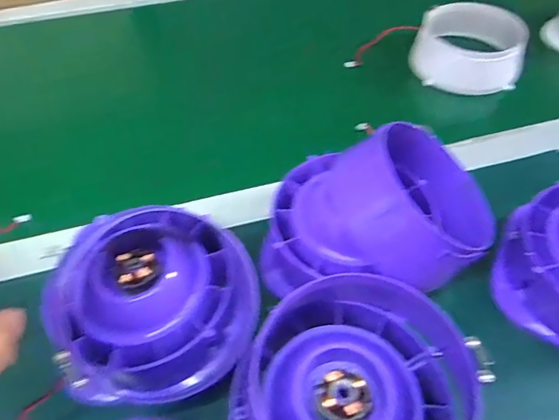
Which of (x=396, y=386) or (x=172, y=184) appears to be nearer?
(x=396, y=386)

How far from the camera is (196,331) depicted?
299 millimetres

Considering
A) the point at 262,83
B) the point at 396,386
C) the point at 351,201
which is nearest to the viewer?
the point at 396,386

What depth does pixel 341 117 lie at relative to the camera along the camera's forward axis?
0.709m

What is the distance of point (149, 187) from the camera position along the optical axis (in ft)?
2.634

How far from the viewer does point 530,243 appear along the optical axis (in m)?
0.330

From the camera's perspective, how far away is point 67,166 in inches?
29.79

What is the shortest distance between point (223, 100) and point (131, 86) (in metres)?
0.156

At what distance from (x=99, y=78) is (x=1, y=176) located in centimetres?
21.7

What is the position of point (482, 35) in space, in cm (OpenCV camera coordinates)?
(25.1, -21.6, 54.7)

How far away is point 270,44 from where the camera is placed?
0.716 metres

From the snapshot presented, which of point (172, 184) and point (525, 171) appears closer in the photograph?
point (525, 171)

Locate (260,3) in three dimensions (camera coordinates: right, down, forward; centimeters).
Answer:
(-2.9, -32.0, 69.0)

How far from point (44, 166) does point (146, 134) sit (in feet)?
0.561

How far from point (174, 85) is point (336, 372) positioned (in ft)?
2.060

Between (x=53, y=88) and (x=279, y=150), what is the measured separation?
37.9 cm

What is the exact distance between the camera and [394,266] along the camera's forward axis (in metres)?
0.309

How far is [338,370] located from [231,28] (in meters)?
0.609

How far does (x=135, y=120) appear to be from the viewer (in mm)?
778

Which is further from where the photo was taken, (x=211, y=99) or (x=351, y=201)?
(x=211, y=99)

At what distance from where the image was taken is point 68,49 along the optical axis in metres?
0.711

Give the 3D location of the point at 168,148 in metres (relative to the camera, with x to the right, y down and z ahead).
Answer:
(-0.196, -0.110, 0.796)

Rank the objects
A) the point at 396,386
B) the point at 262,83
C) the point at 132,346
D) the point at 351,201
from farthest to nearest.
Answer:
the point at 262,83 → the point at 351,201 → the point at 132,346 → the point at 396,386
